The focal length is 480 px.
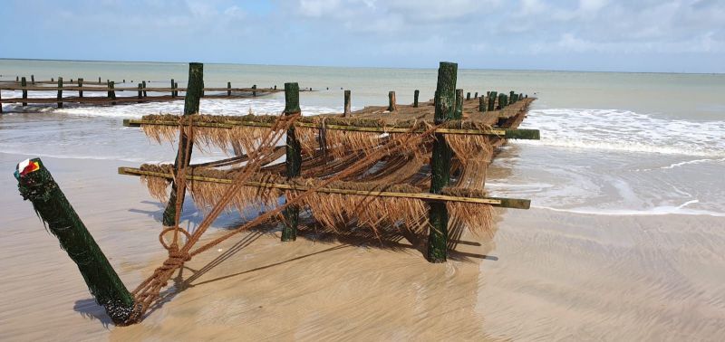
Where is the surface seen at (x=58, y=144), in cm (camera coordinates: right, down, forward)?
(-725, -64, 1133)

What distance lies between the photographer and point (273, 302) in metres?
3.86

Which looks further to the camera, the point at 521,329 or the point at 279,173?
the point at 279,173

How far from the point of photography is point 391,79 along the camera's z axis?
72750mm

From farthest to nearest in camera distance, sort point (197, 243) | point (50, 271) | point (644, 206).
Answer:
point (644, 206) → point (197, 243) → point (50, 271)

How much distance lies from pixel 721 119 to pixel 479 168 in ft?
61.9

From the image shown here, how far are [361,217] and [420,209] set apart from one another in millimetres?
574

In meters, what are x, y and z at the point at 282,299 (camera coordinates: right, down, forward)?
(-0.66, 1.06, 3.92)

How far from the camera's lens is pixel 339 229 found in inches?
217

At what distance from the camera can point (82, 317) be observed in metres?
3.55

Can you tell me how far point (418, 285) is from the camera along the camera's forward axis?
4.21 metres

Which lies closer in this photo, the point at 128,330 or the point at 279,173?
the point at 128,330

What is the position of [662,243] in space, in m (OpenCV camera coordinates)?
(3.36, 0.82, 5.31)

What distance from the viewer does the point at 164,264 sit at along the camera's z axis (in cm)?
370

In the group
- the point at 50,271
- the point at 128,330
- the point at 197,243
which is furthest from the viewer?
the point at 197,243

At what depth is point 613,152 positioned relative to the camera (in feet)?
38.2

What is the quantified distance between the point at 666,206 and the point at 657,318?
3.61 m

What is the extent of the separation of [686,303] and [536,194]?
136 inches

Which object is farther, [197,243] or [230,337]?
[197,243]

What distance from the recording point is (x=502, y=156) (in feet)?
35.3

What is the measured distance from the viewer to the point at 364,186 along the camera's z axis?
4.48 m

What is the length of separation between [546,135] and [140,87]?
19.7 meters

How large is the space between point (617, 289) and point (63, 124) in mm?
16965
